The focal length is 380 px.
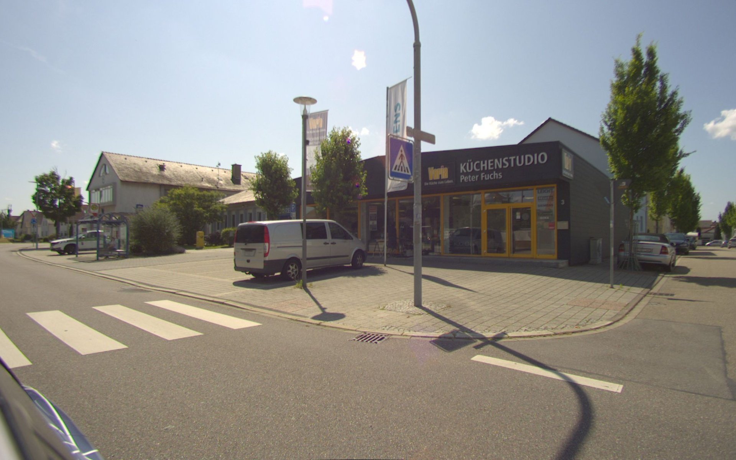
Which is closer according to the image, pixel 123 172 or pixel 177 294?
pixel 177 294

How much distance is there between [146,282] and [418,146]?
34.3 feet

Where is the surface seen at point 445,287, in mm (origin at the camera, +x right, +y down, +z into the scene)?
(2282, 1566, 10510)

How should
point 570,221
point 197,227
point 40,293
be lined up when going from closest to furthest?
point 40,293 → point 570,221 → point 197,227

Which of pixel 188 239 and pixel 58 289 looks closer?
pixel 58 289

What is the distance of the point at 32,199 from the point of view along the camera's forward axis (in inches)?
1532

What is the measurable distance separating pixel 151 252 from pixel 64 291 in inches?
585

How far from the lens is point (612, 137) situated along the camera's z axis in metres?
13.7

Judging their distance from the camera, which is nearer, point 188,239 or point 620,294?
point 620,294

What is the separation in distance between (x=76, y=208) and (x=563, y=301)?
46843 millimetres

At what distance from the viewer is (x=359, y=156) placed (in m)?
15.5

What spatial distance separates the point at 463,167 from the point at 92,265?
59.6 feet

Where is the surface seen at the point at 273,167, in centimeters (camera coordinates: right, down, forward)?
(-457, -309, 1979)

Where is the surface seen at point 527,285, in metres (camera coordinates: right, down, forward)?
(4.65, 1.54, 10.74)

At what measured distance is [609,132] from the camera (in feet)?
44.9

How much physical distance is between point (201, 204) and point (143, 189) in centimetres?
1582

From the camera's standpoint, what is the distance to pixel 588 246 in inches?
663

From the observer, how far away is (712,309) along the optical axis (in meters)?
7.62

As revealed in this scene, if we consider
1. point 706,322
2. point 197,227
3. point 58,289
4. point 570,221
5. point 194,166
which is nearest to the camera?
point 706,322

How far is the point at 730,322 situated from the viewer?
6500 millimetres

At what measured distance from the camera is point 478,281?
11379mm

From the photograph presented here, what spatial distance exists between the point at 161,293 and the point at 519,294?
31.2 ft

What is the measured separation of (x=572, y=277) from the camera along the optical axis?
12.1 m
